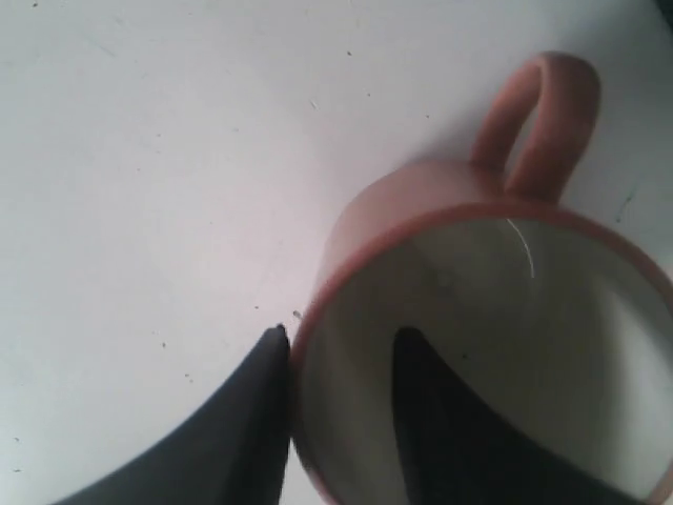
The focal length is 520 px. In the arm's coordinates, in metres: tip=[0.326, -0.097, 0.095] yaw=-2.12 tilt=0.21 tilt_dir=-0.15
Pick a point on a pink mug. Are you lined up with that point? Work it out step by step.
Pink mug: at (545, 309)
Spot straight below the gripper: (353, 296)
Gap right in the image ≈ 0.061 m
Gap up in the image ≈ -0.002 m
Image right, in the arm's axes = (cos(yaw), sin(yaw)) = (cos(-2.12), sin(-2.12)) = (-0.522, -0.853)
Image up, in the arm's axes = (-sin(yaw), cos(yaw)) = (0.853, -0.522)
Move = gap right × image right + gap up × image up = 0.061 × (-0.522, -0.853) + (-0.002) × (0.853, -0.522) = (-0.034, -0.051) m
Goal = tip + move = (0.326, -0.097) + (-0.034, -0.051) = (0.292, -0.148) m
Length of the move = √((-0.034)² + (-0.051)²) = 0.061 m
Lined up (within 0.02 m)? 0.061 ≥ 0.02, so no
